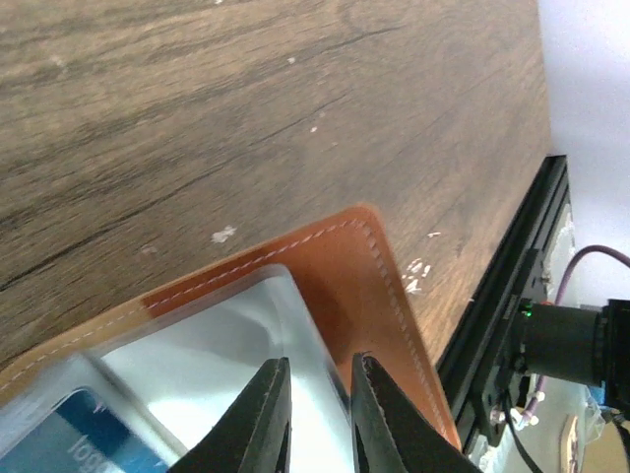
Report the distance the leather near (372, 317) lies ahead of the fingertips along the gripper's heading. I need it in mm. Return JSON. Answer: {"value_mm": 18}
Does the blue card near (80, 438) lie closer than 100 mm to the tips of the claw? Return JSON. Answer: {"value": true}
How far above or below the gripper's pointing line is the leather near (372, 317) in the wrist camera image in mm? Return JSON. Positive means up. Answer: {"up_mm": 6}
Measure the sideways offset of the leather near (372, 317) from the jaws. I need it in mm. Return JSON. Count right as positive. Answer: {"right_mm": 15}
